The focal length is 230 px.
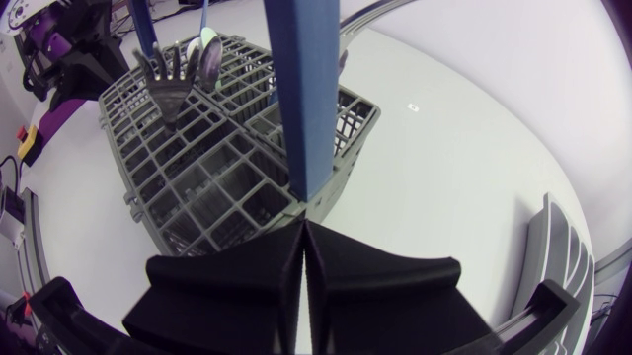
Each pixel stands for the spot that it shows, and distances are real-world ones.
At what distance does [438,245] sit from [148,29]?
1.224ft

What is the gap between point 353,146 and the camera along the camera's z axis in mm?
132

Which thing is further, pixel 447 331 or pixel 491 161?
pixel 491 161

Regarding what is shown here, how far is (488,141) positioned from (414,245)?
0.266 metres

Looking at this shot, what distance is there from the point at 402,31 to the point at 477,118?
310mm

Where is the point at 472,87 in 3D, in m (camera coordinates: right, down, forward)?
(0.394, -0.188, 0.403)

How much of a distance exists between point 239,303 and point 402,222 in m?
0.220

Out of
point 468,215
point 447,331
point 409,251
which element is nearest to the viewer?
point 447,331

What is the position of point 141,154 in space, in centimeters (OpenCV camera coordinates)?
(-9.9, -0.7, 10.8)

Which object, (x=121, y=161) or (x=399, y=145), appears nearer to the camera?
(x=121, y=161)

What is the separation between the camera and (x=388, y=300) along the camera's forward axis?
1.49 inches

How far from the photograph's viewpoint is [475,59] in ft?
1.274

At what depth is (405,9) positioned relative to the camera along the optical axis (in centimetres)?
42.7

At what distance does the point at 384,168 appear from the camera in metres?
0.258

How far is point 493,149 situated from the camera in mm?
294

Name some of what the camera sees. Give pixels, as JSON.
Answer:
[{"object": "fork", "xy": [169, 84]}, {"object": "spoon", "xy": [210, 49]}]

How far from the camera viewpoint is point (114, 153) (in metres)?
0.107

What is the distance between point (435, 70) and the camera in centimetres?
41.8
